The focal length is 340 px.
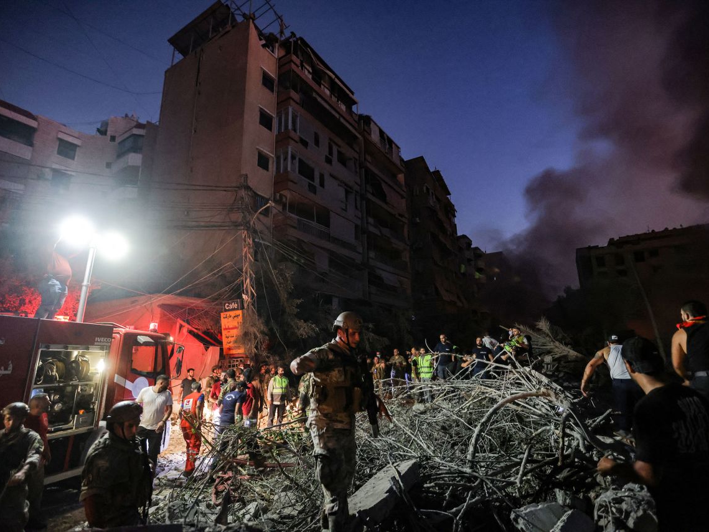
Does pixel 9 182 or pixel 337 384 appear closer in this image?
pixel 337 384

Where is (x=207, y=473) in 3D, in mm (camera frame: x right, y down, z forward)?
(-1894, 2667, 4437)

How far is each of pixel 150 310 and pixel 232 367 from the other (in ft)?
13.8

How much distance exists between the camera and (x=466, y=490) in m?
3.74

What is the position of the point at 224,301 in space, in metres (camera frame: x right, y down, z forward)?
(-5.64, 1.55, 14.90)

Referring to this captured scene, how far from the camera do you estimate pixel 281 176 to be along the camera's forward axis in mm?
21372

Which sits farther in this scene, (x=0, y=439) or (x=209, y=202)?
(x=209, y=202)

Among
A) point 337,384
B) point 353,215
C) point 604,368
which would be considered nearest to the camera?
point 337,384

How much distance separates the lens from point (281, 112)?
914 inches

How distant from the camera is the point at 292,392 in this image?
45.2ft

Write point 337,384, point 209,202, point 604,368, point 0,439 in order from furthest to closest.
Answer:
point 209,202
point 604,368
point 0,439
point 337,384

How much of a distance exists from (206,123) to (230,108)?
207 centimetres

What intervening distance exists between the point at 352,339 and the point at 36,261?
94.9ft

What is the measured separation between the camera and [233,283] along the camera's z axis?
15.3 meters

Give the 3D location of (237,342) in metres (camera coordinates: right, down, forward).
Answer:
(-4.35, 2.84, 12.79)

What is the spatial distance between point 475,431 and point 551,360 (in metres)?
9.24

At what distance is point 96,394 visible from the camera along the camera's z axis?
6.84 meters

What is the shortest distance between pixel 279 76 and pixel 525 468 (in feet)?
88.2

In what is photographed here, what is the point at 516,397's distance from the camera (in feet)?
13.6

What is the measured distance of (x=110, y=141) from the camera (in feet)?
121

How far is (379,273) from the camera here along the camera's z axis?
28910 mm

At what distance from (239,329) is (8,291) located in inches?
766

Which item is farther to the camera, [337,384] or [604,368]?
[604,368]
